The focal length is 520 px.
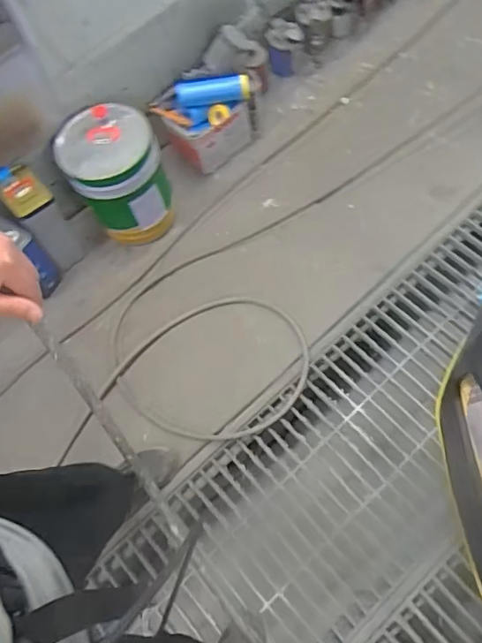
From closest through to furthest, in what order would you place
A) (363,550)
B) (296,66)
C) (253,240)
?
(363,550)
(253,240)
(296,66)

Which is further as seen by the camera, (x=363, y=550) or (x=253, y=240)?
(x=253, y=240)

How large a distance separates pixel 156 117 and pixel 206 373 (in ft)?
2.894

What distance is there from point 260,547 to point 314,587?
168 millimetres

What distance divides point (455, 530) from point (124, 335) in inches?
42.23

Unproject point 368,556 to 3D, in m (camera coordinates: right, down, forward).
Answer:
(0.327, 0.601, 1.326)

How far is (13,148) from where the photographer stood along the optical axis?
63.47 inches

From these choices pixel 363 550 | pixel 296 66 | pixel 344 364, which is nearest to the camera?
pixel 363 550

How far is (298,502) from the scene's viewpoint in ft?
4.624

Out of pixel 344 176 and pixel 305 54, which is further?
pixel 305 54

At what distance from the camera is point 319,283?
1655 mm

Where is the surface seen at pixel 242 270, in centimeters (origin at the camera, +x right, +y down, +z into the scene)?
(0.4, -16.7, 170.4)

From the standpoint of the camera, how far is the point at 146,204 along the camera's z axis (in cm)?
163.8

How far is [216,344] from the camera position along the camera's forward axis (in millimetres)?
1577

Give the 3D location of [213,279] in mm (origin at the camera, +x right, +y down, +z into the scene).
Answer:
(-91, -137, 1694)

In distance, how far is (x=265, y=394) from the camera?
1.487 meters

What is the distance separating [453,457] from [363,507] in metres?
0.387

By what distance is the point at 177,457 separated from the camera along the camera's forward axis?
1.410 meters

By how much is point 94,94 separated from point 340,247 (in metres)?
0.921

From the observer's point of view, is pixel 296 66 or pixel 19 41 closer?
pixel 19 41

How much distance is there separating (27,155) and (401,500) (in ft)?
4.923

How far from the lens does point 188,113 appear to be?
5.598 feet

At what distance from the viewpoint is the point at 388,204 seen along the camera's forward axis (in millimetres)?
1706
